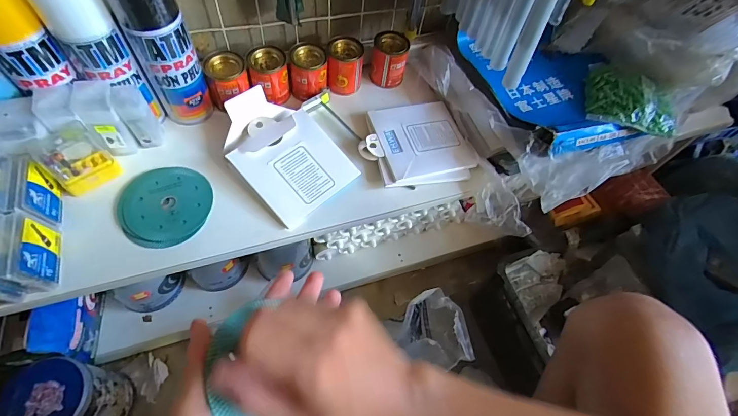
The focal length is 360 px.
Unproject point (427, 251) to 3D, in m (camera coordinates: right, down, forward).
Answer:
(0.130, 0.098, 0.817)

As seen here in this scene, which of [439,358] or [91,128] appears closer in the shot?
[91,128]

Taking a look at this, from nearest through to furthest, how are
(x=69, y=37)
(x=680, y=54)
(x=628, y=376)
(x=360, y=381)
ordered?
(x=360, y=381) < (x=628, y=376) < (x=69, y=37) < (x=680, y=54)

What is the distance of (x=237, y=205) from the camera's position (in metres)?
0.472

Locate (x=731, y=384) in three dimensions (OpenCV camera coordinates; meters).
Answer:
(0.578, 0.281, 0.580)

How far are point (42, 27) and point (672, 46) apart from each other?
0.787 m

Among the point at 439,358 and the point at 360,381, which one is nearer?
the point at 360,381

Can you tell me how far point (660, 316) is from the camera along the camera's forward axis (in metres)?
0.313

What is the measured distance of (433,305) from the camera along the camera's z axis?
25.18 inches

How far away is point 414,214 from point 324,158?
0.286 meters

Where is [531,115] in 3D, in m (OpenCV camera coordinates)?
(0.234, -0.133, 0.525)

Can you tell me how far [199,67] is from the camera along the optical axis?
0.477 m

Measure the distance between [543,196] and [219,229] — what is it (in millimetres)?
431

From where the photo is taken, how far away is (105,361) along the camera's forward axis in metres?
0.645

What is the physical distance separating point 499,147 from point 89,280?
20.85 inches

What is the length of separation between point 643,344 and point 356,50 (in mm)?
497

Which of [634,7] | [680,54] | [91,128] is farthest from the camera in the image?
[634,7]

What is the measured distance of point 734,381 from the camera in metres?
0.576

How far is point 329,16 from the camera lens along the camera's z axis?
554 mm

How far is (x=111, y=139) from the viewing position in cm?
46.1

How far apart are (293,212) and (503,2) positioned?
366mm

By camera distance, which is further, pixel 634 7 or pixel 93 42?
pixel 634 7

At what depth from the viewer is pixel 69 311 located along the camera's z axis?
1.823 ft
